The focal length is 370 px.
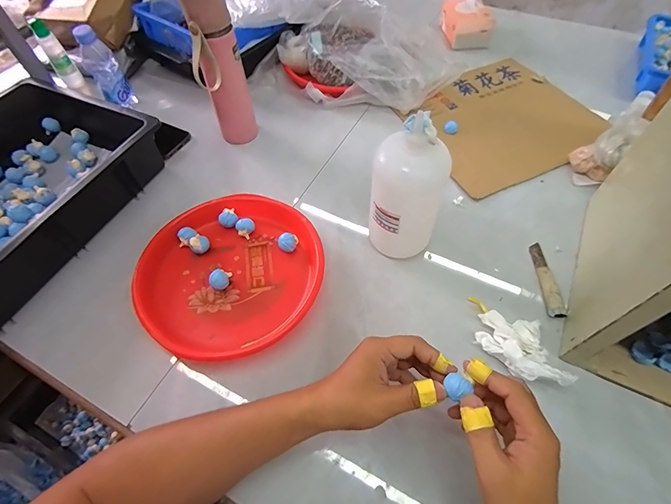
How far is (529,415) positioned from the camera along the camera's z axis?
313 millimetres

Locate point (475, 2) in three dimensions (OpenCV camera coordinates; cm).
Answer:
(30.9, -54.9, 80.2)

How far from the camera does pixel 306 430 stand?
364 millimetres

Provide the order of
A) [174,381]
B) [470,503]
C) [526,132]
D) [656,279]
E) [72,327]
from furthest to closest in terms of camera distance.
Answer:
[526,132]
[72,327]
[174,381]
[470,503]
[656,279]

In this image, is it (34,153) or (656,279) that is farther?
(34,153)

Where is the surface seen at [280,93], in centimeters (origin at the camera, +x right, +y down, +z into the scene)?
(-11.5, -33.4, 77.4)

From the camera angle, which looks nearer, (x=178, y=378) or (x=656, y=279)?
(x=656, y=279)

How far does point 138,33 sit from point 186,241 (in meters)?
0.552

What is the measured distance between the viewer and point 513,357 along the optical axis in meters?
0.431

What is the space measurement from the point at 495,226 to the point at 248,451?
458mm

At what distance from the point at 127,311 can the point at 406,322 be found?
39.2cm

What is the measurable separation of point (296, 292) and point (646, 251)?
15.43 inches

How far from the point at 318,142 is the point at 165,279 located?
1.202 feet

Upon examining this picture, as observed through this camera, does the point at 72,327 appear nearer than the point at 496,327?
No

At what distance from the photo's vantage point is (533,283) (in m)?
0.514

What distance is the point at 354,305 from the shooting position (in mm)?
509

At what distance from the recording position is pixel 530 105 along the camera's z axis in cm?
71.6

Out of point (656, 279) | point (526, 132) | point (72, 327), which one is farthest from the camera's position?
point (526, 132)

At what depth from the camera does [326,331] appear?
491 mm

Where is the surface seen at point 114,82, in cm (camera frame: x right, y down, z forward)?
(-42.3, -32.5, 70.5)

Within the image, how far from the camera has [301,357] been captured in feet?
1.555

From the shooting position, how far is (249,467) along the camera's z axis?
1.197ft

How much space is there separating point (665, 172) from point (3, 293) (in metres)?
0.777
